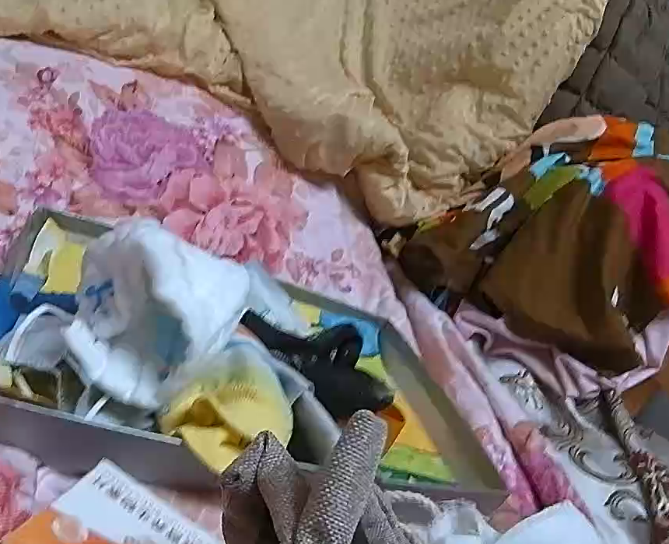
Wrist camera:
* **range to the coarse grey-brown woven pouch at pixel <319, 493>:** 12.2 centimeters
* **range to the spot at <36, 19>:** 52.1 centimeters
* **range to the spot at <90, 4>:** 55.4 centimeters
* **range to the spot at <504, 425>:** 50.7 centimeters
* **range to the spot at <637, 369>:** 61.4 centimeters
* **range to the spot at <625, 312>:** 61.9 centimeters
